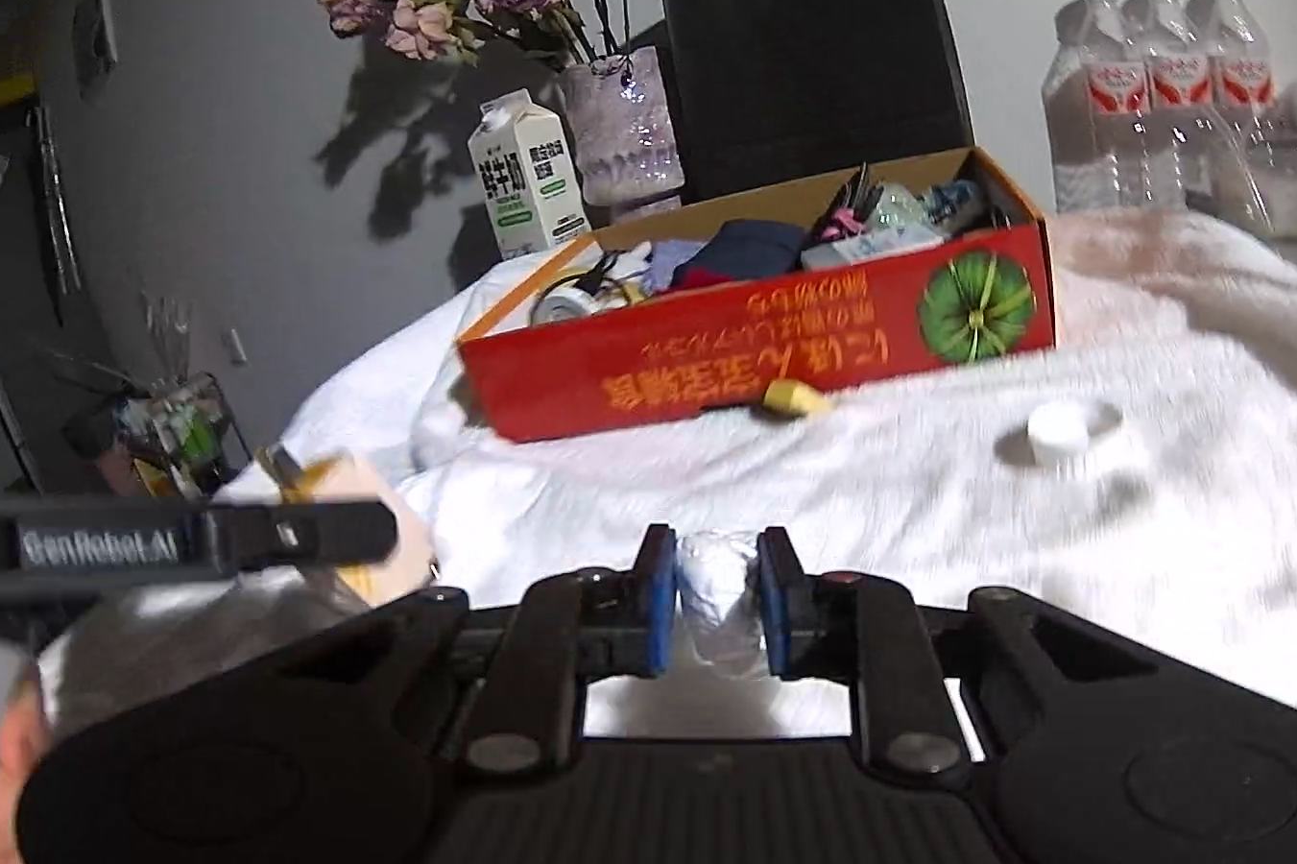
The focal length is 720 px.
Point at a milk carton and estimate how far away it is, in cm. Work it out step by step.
Pixel: (526, 187)
Opposite edges: (482, 185), (572, 159)
Apparent size = sqrt((572 - 482)^2 + (185 - 159)^2) = 94 px
Physical size: about 9.4 cm
Depth = focal length * physical size / apparent size = 720 * 9.4 / 94 = 72.0 cm
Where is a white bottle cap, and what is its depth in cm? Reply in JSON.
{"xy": [1060, 429], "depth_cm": 26.6}
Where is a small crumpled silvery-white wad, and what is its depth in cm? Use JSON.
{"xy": [721, 600], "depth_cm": 12.4}
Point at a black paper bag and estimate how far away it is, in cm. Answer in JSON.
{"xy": [810, 48], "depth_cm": 55.9}
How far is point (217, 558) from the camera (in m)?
0.118
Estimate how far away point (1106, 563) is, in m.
0.174
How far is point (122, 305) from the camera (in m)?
1.683
